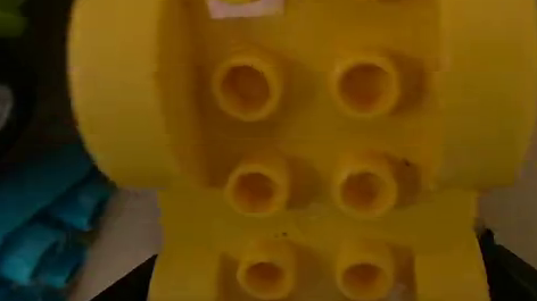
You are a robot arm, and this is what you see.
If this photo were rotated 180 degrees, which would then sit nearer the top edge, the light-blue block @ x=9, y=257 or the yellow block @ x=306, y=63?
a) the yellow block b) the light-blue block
b)
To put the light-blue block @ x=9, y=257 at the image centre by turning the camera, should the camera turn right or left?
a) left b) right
a)
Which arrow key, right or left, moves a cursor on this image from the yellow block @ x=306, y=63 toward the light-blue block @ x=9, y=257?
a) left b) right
a)
